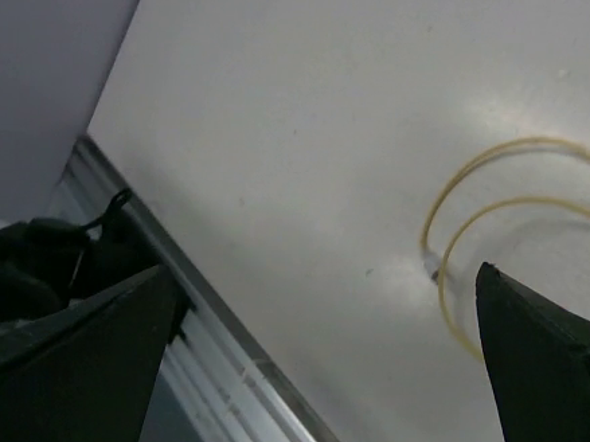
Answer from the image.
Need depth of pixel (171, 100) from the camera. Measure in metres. 0.625 m.
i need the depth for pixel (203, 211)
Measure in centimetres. Roughly 53.6 cm.
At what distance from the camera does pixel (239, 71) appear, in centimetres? About 53.5 cm from the camera.
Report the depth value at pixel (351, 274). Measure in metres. It's about 0.387 m away.
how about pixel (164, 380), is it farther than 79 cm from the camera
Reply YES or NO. NO
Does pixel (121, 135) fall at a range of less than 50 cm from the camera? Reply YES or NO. NO
